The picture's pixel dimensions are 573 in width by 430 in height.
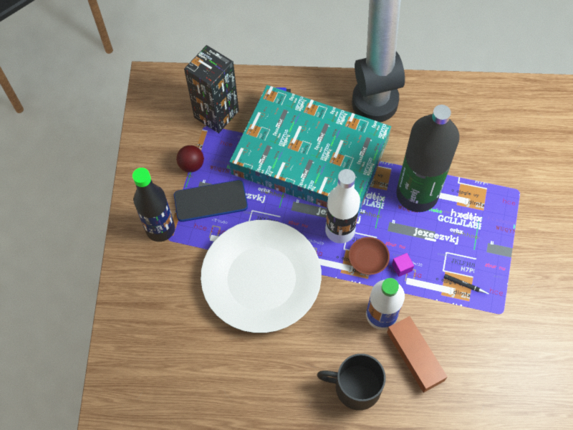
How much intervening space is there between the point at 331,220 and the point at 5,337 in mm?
1375

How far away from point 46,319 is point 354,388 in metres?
1.327

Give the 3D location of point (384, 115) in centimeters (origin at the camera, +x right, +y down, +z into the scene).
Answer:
(20.9, -21.0, 174.6)

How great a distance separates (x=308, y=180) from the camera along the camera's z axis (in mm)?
1648

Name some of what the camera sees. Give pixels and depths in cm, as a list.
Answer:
- plate (261, 276): 161.8 cm

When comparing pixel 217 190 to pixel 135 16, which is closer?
pixel 217 190

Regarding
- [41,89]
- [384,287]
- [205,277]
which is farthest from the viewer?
[41,89]

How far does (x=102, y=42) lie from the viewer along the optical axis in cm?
296.9

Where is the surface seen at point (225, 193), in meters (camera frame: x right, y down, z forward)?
(-0.124, -0.043, 1.691)

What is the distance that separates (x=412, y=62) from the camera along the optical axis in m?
2.920

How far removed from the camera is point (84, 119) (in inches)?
111.55

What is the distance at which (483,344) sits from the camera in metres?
1.561

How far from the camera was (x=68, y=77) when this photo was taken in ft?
9.536

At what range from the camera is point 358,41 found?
116.60 inches

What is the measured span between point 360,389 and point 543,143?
66.4 cm

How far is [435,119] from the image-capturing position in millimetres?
1418

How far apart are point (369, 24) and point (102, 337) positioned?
783mm

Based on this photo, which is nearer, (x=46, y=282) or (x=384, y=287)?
(x=384, y=287)
